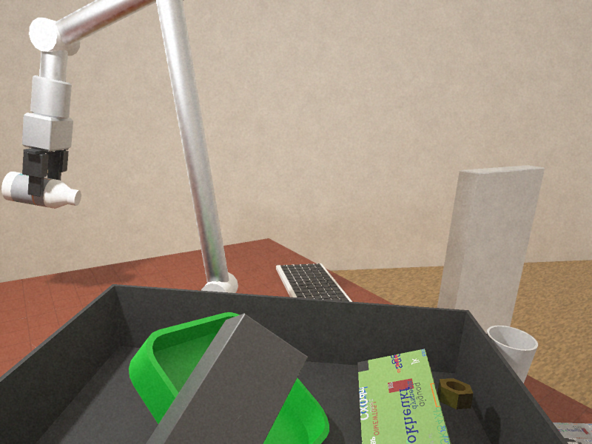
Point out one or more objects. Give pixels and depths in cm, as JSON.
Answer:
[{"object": "nut", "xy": [455, 396], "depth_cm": 50.1}, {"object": "bottle", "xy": [50, 192], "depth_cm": 72.9}]

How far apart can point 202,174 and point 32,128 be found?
30.8 centimetres

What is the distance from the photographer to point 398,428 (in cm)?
47.3

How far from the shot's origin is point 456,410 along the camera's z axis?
594mm

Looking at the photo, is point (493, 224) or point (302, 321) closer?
point (302, 321)

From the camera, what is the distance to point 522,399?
0.466m

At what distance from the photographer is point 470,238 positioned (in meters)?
1.562

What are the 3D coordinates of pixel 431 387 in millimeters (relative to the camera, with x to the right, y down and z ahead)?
(172, 211, 507)

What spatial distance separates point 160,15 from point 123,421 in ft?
1.951

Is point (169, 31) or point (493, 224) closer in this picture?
point (169, 31)

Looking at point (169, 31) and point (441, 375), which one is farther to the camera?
point (441, 375)

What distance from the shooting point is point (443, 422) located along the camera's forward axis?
0.459 metres

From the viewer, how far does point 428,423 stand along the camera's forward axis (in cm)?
46.5

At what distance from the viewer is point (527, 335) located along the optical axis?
0.605 meters

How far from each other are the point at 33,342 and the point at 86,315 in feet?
0.678

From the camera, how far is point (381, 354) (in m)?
0.679

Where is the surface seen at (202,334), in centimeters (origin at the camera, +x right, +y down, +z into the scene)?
(-12.8, 15.4, 54.2)

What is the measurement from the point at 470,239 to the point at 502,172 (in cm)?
29.6
